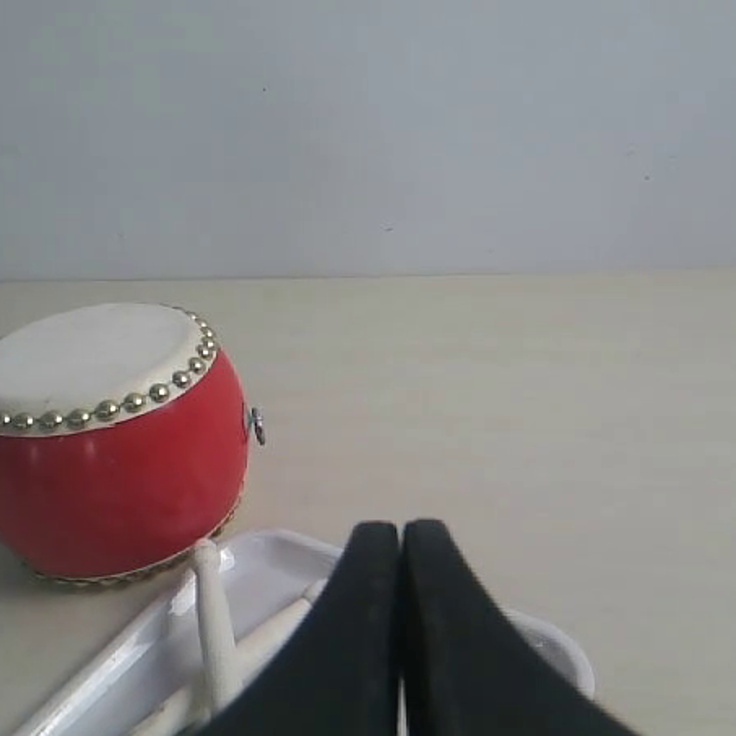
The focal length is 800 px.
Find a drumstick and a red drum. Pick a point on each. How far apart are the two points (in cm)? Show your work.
Drumstick: pixel (212, 626), depth: about 33.6 cm
Red drum: pixel (99, 439), depth: about 35.4 cm
Offset in the image plane: about 9.3 cm
Depth offset = 35.4 - 33.6 = 1.8 cm
Straight-line distance = sqrt(offset in the image plane^2 + depth offset^2) = sqrt(9.3^2 + 1.8^2) = 9.5 cm
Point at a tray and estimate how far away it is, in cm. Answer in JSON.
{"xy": [70, 714], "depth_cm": 32.6}
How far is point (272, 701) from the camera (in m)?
0.073
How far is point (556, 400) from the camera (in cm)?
51.9
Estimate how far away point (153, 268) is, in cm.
75.8
